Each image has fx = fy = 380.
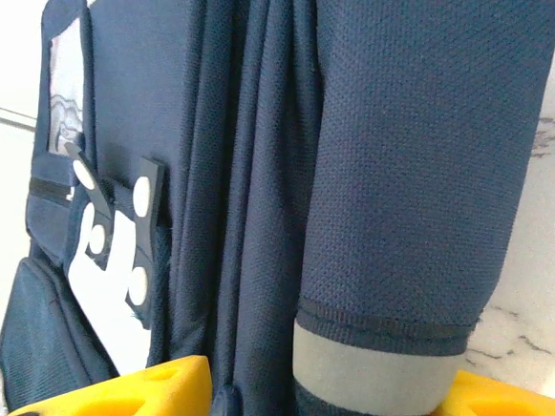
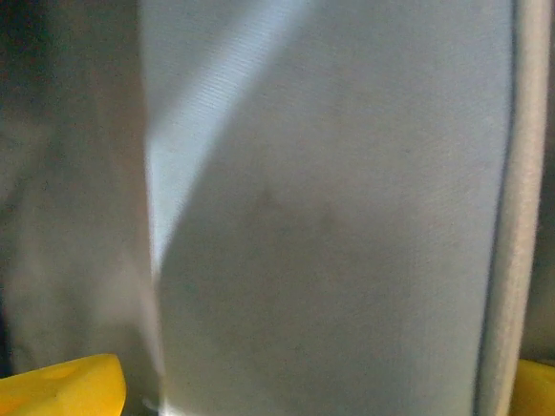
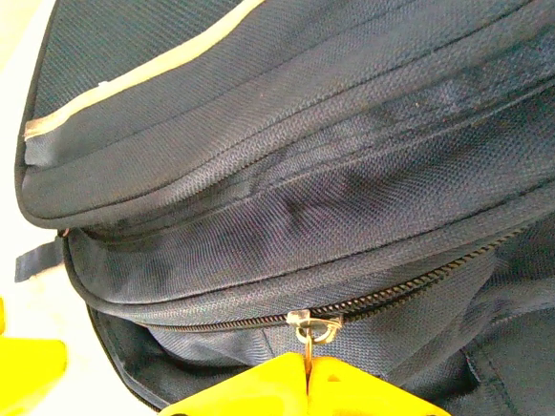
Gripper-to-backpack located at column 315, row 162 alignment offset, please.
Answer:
2 millimeters right and 47 millimeters up in the gripper frame.
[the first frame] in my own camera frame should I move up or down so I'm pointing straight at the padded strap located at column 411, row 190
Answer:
Up in the wrist-cam view.
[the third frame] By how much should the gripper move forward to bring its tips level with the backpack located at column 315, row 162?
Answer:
Looks like 28 millimeters.
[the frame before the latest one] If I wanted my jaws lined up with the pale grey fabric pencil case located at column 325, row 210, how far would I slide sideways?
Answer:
It comes to 3 millimeters right.
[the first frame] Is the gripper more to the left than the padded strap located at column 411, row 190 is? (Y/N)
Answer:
Y.
